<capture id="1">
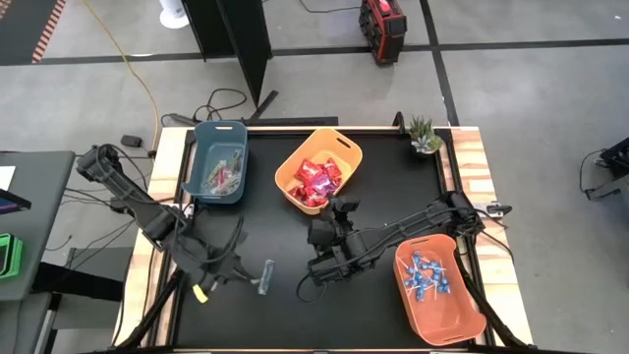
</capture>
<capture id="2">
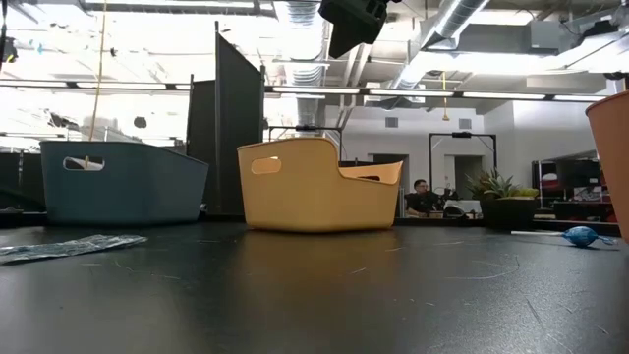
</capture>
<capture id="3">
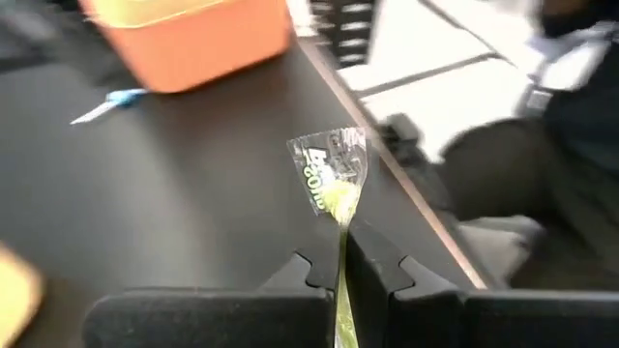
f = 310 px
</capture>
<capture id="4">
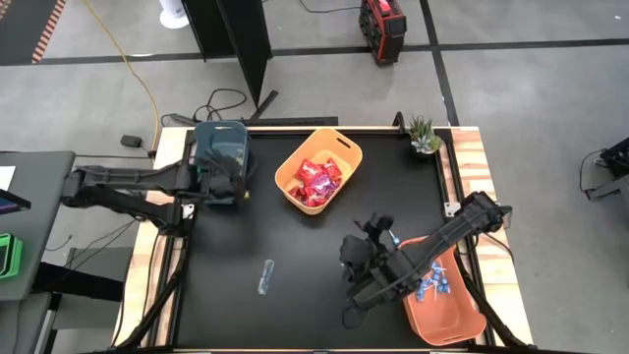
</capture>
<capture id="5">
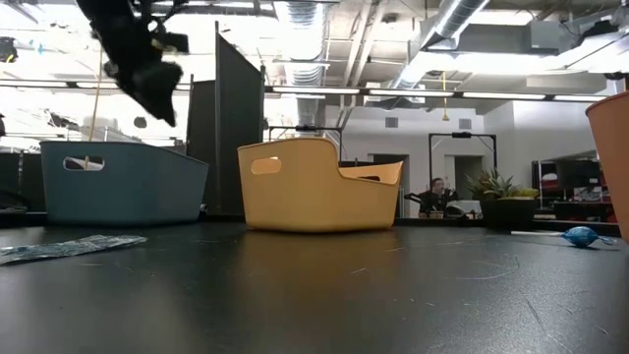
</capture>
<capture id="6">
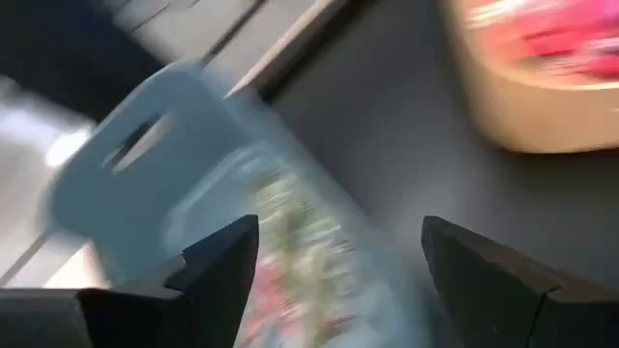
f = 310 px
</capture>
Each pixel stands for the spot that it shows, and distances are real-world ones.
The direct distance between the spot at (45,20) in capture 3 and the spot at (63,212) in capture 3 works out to 42.5 cm.
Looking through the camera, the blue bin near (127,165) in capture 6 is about 28.1 cm away.
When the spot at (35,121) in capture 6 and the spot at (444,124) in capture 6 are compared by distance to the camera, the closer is the spot at (444,124) in capture 6.
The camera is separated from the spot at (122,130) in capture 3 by 43.8 cm.
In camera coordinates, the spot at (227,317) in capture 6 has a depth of 8.0 cm.
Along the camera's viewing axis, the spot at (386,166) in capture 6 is 28.4 cm out.
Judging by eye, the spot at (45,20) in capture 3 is 56.1 cm from the camera.
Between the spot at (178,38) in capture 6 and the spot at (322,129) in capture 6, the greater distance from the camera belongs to the spot at (178,38) in capture 6.
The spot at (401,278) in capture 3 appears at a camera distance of 6.3 cm.
